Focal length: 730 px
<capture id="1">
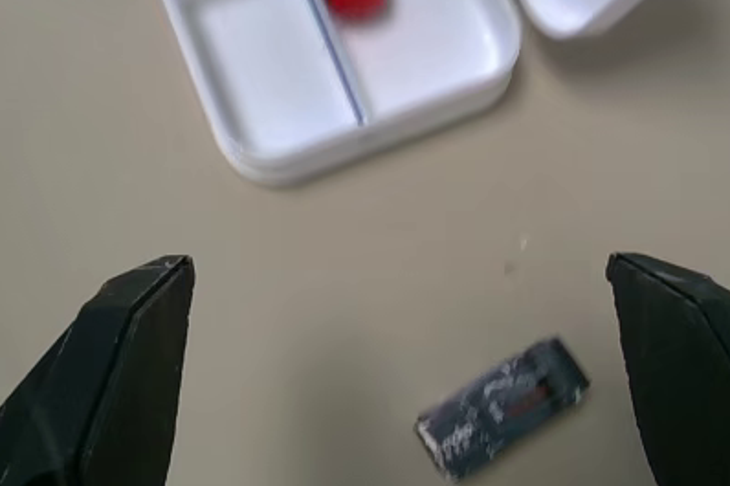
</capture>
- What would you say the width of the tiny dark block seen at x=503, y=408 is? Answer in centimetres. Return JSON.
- {"result_cm": 1.8}
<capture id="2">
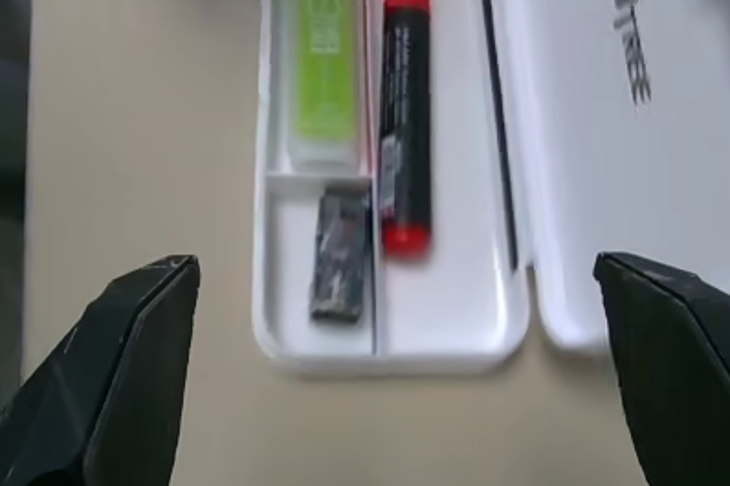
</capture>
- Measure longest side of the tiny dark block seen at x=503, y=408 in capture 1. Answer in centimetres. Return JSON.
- {"result_cm": 4.4}
